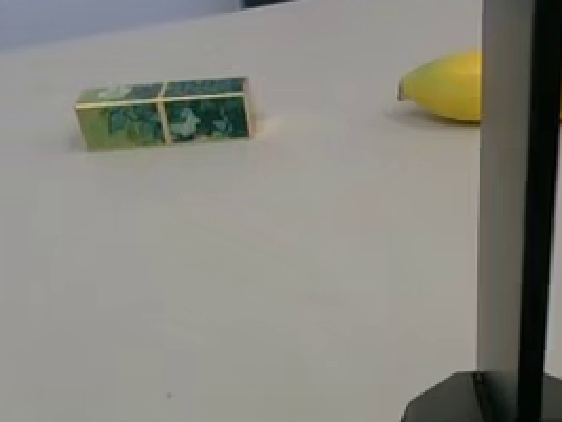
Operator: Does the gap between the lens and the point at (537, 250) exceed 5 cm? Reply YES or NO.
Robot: YES.
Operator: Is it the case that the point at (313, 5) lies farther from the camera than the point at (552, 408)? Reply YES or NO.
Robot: YES.
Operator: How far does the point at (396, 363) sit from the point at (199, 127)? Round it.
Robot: 19 cm.
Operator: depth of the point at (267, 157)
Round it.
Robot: 36 cm.
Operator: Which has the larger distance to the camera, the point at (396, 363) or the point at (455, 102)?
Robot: The point at (455, 102).
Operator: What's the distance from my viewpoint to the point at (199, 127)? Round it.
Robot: 38 cm.
